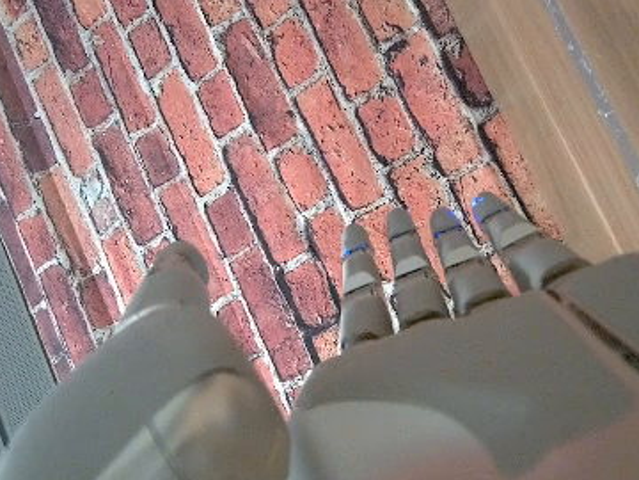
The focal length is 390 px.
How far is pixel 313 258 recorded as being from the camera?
1.887 ft

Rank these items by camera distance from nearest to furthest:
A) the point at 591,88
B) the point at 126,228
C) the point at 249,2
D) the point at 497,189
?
the point at 591,88 → the point at 497,189 → the point at 249,2 → the point at 126,228

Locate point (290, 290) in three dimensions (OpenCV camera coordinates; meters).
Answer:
(-0.041, 0.068, 0.589)

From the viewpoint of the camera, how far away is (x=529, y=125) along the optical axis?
0.39 metres

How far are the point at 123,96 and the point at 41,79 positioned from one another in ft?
0.58

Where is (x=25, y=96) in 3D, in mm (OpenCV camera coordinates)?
(-518, -234, 734)

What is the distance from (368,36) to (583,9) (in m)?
0.37

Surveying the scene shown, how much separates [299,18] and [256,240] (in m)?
0.30

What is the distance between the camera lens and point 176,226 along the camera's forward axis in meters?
0.65

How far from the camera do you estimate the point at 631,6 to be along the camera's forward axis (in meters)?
0.17

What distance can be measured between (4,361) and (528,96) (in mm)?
1628

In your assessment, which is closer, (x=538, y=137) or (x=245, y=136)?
(x=538, y=137)

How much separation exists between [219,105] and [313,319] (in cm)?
32.8

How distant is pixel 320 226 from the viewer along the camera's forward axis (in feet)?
1.87

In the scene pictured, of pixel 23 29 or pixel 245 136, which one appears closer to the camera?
pixel 245 136

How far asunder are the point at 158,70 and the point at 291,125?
0.24 meters

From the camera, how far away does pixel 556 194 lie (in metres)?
0.41

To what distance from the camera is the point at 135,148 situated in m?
0.66

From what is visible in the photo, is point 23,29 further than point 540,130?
Yes

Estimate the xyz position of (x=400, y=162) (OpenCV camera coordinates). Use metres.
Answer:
(0.112, -0.098, 0.531)

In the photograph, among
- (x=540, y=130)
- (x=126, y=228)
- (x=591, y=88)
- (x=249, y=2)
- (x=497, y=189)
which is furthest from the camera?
(x=126, y=228)

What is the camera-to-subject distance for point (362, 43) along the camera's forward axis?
21.09 inches

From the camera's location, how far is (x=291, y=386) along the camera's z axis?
596 mm
